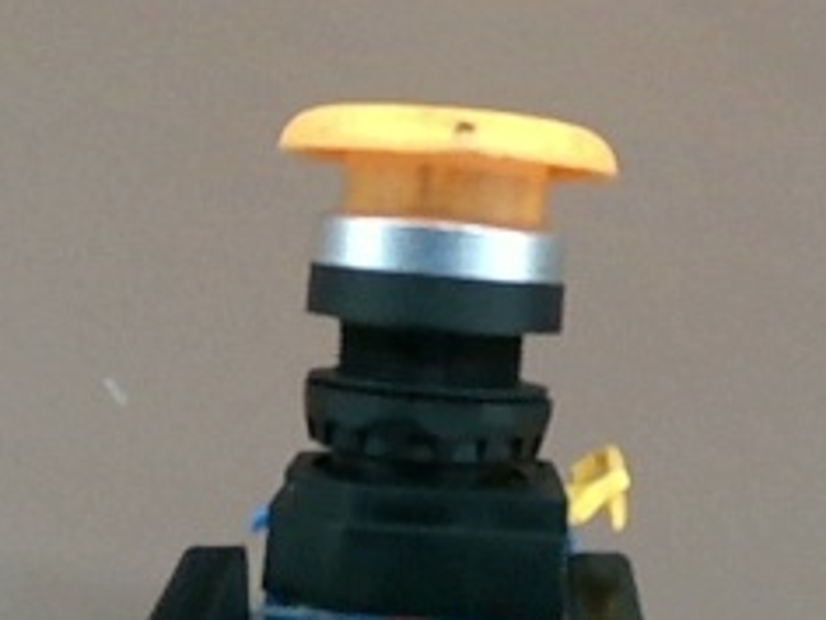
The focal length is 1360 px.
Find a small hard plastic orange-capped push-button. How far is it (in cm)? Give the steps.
Position in the image: (421, 162)
Edges: (283, 149), (601, 178)
Span in pixels = √((601 - 283)² + (178 - 149)²) = 319 px
True span ≈ 3.3 cm
Distance = focal length × true span / span in pixels = 1360 × 3.3 / 319 = 14.1 cm
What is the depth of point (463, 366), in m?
0.14
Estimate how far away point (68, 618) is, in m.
0.25
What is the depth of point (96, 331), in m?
0.29
